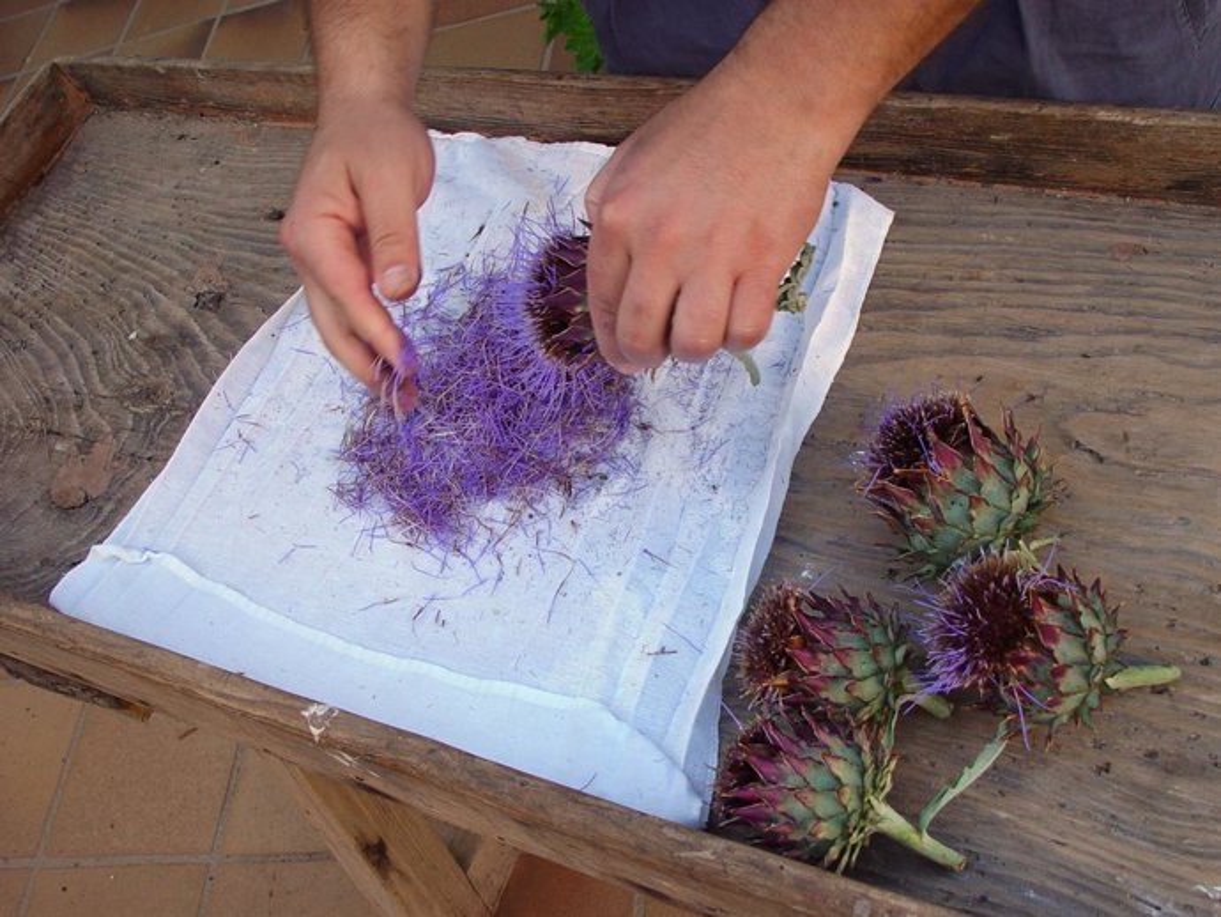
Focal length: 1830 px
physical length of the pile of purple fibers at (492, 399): 0.192 m
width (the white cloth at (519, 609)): 0.344 m
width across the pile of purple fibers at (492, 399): 0.135 m
